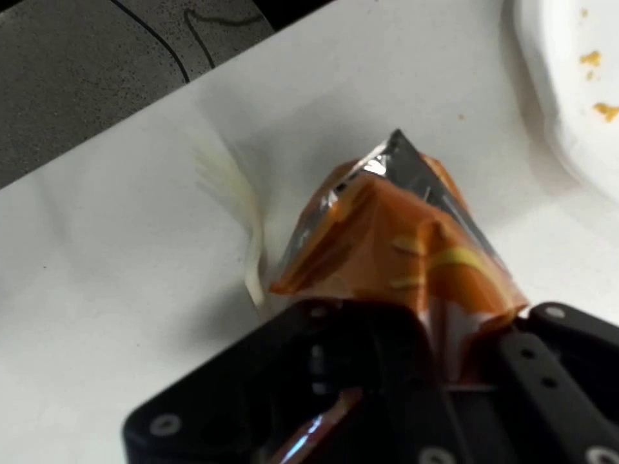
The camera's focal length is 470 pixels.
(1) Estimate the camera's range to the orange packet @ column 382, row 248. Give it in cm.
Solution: 12.1 centimetres.
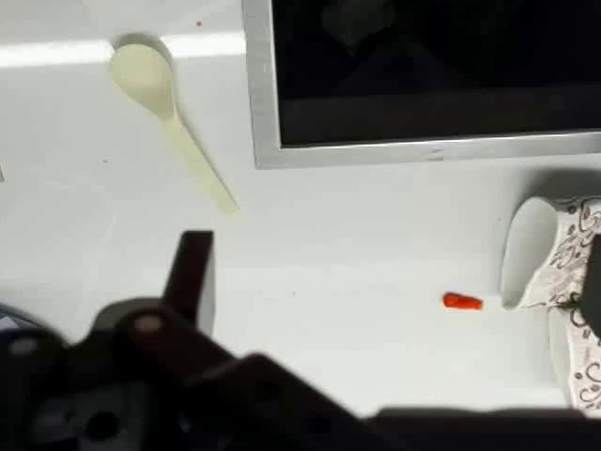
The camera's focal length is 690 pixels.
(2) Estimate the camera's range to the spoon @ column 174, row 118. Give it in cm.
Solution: 44.7 centimetres.
